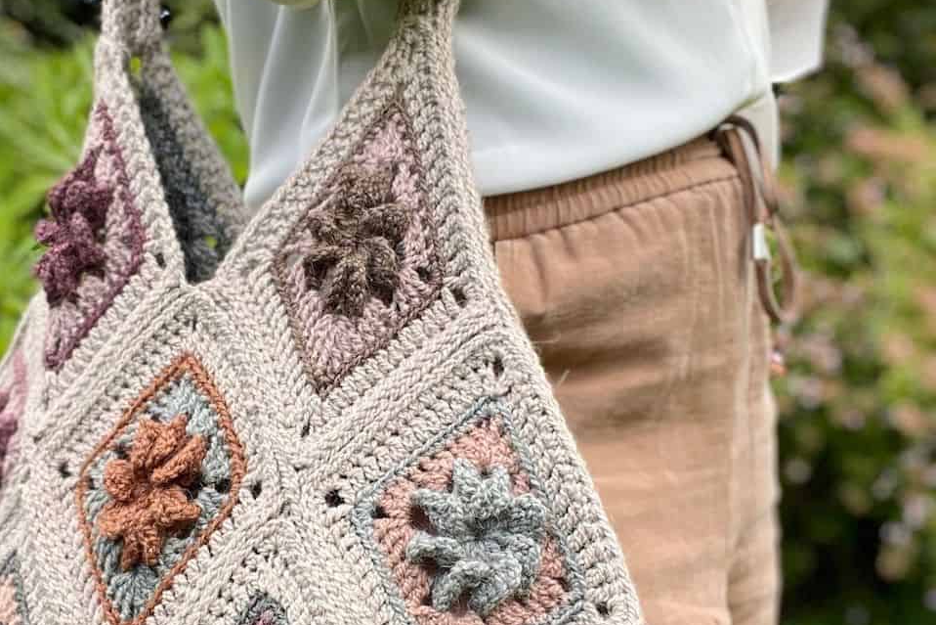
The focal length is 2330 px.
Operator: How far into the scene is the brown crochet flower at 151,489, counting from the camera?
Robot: Around 3.9 feet.
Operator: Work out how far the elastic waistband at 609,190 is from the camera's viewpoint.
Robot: 4.0 feet or so.
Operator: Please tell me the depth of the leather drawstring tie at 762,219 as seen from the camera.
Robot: It's about 4.3 feet away.
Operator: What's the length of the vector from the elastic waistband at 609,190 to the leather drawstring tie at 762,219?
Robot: They're about 0.4 feet apart.
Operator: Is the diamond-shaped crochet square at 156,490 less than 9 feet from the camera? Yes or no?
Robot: Yes.
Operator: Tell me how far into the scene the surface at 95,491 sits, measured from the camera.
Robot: Somewhere near 4.0 feet.
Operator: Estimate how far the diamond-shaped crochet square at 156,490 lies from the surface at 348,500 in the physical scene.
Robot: I'd say 0.3 feet.
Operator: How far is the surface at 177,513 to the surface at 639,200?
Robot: 1.0 feet
